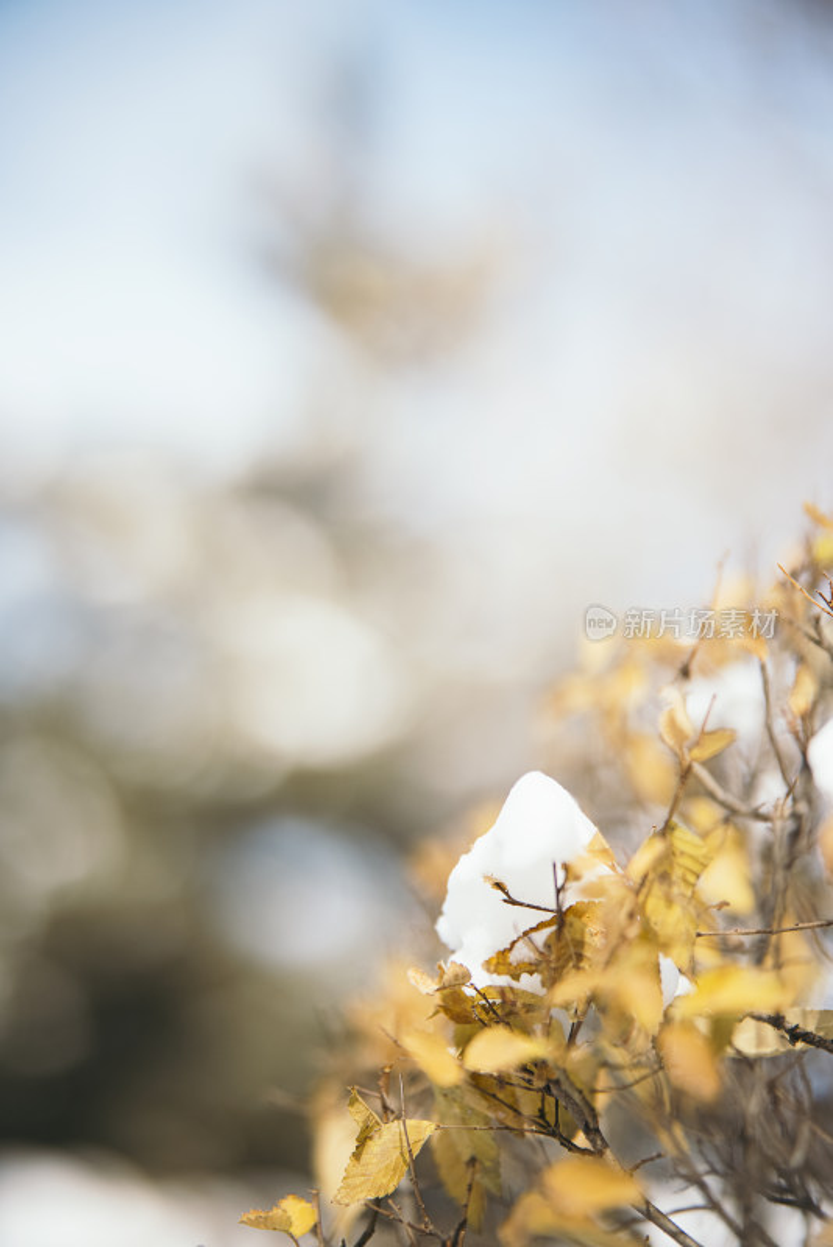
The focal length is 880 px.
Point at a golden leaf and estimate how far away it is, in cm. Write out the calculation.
Location: (465, 1154)
Edges: (453, 1091), (478, 1227)
Span in the image = √((478 − 453)² + (1227 − 1091)²) = 138 px
Physical span ≈ 3.8 cm
Distance = focal length × physical span ÷ span in the image = 880 × 3.8 ÷ 138 = 24.2 cm
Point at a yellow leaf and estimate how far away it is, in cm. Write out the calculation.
Location: (671, 887)
Edges: (671, 823), (676, 964)
Span in the image = √((676 − 671)² + (964 − 823)²) = 141 px
Physical span ≈ 3.1 cm
Distance = focal length × physical span ÷ span in the image = 880 × 3.1 ÷ 141 = 19.3 cm
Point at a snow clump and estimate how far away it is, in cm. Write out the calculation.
Location: (518, 867)
Edges: (460, 962), (565, 789)
Span in the image = √((565 − 460)² + (962 − 789)²) = 202 px
Physical span ≈ 5.0 cm
Distance = focal length × physical span ÷ span in the image = 880 × 5.0 ÷ 202 = 21.8 cm
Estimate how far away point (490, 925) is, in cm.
22.7
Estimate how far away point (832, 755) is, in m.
0.274
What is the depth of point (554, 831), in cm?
21.0
